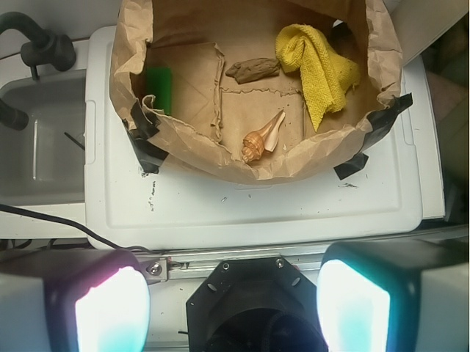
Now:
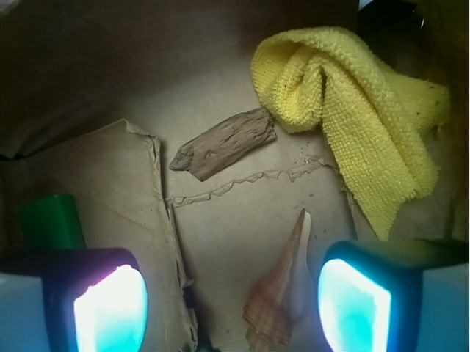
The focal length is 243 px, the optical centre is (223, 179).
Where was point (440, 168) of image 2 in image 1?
[352, 106]
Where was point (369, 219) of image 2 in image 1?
[310, 116]
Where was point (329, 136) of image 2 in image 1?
[301, 72]
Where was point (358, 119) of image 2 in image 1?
[313, 63]
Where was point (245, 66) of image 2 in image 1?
[273, 38]
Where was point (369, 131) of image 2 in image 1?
[316, 70]
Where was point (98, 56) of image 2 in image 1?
[212, 11]
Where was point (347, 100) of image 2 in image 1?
[310, 55]
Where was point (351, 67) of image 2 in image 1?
[313, 41]
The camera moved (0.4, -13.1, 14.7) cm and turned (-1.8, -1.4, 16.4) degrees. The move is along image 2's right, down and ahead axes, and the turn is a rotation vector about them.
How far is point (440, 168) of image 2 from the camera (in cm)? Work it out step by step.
Match in image 1: (352, 106)
Lens distortion: too large to triangulate
Depth by eye ≈ 13.0 cm
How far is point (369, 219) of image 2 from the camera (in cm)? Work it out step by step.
Match in image 1: (310, 116)
Lens distortion: small
Corrected for the turn = (310, 116) rotated by (1.8, 1.4, -16.4) degrees = (295, 84)
Parallax in y = 84 - 219 = -135 px
Pixels from centre = 84 - 179 = -95 px
Depth = (focal length · move down - pixels from centre · move ahead) / parallax = (243 · (-13.1) - (-95) · 14.7) / (-135) = (-3183.3 - (-1396.5)) / (-135) = -1786.8 / (-135) = 13.2 cm
